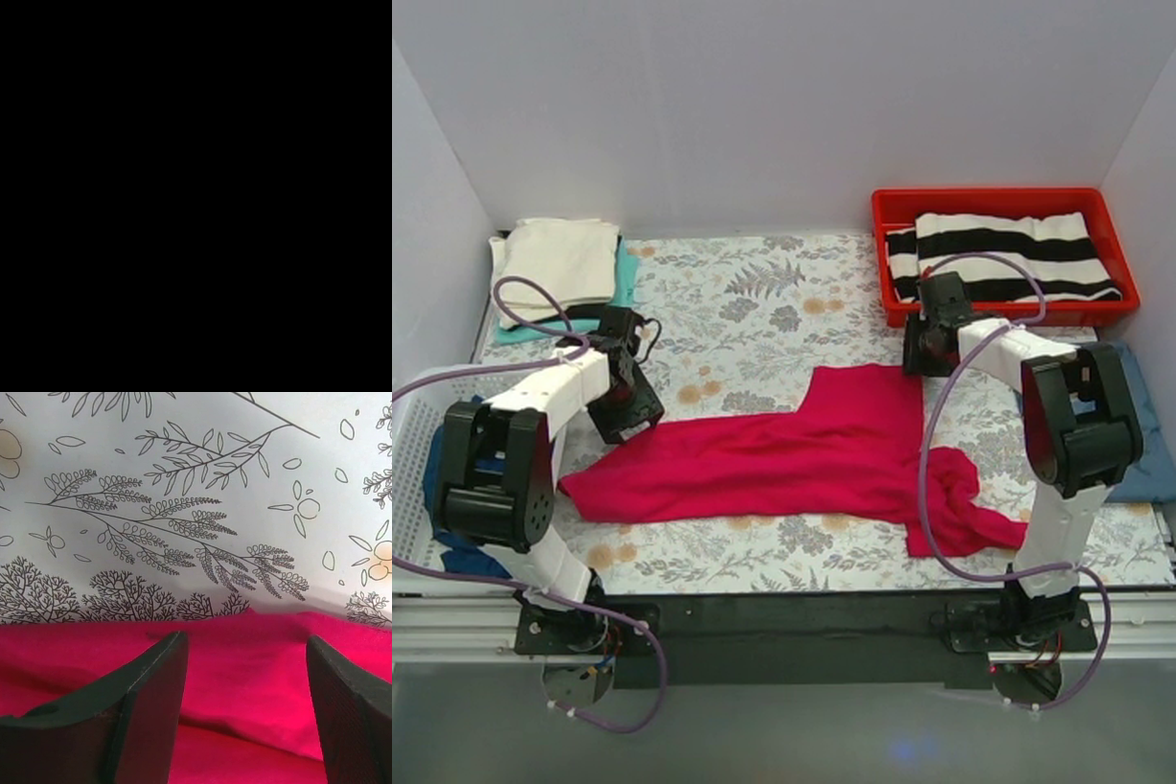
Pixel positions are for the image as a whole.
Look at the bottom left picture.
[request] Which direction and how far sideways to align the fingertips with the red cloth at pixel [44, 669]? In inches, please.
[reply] Left 3.5 inches.
